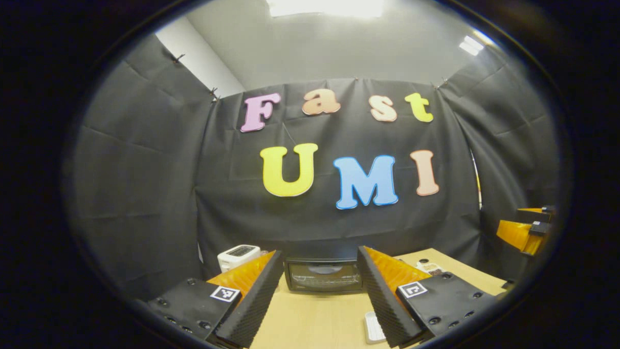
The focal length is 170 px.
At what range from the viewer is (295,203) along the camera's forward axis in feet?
2.98

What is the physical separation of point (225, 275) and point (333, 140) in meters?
0.96

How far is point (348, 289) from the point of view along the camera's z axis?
1.520 ft

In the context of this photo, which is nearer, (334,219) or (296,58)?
(334,219)

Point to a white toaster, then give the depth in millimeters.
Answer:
[238, 256], 570 millimeters

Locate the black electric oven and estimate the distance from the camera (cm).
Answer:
[324, 276], 49.2 cm

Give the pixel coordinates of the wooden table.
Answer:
[314,318]

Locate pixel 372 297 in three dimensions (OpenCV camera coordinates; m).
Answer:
(0.042, 0.094, 0.074)

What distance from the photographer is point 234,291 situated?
0.06 meters

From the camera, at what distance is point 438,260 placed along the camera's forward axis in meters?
0.53

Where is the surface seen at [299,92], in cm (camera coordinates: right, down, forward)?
(-8.4, -71.3, 111.5)

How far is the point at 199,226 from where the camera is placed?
881 millimetres

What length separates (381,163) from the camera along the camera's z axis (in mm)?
904

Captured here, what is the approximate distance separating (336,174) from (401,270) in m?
0.84

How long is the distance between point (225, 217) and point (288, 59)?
8.684ft

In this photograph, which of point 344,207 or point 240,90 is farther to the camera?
point 240,90

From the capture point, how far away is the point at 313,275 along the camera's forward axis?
501 millimetres

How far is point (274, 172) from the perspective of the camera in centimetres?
94.8

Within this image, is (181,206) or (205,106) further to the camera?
(205,106)

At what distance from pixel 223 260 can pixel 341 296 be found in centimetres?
51.1
